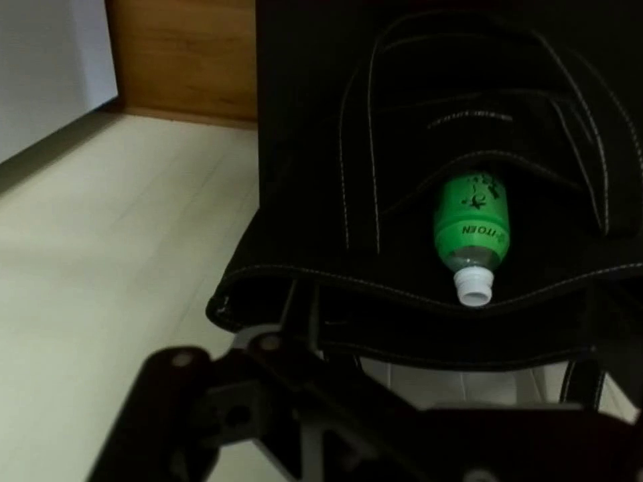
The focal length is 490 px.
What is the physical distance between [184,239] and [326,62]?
342 mm

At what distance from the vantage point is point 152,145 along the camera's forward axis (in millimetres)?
1042

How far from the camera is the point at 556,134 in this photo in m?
0.468

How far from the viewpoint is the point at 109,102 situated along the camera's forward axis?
1.182m

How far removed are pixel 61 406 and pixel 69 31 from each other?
69.9 cm

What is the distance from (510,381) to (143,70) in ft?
3.333

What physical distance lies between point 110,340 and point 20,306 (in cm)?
13.3

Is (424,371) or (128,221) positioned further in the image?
(128,221)

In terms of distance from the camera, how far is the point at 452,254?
1.338 ft

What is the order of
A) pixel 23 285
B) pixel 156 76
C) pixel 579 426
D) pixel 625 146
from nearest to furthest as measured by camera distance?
pixel 579 426
pixel 625 146
pixel 23 285
pixel 156 76

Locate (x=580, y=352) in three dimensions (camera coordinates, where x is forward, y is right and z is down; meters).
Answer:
(0.395, 0.216, 0.093)

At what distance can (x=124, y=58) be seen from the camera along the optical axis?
1133 mm

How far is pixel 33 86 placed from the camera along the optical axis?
0.845 meters

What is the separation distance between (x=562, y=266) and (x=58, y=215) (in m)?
0.738

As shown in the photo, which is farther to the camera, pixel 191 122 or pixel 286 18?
pixel 191 122

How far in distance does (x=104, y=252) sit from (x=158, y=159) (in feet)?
1.042

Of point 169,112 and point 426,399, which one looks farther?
point 169,112

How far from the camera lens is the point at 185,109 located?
118.0cm

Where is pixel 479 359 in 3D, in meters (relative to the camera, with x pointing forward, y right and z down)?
(0.408, 0.134, 0.101)

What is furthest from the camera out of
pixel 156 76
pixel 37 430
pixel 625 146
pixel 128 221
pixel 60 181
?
pixel 156 76

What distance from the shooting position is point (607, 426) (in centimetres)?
8.8

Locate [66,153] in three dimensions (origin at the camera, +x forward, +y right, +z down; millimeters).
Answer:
(990, -491, -169)

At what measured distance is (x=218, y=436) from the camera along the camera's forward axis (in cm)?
11.6
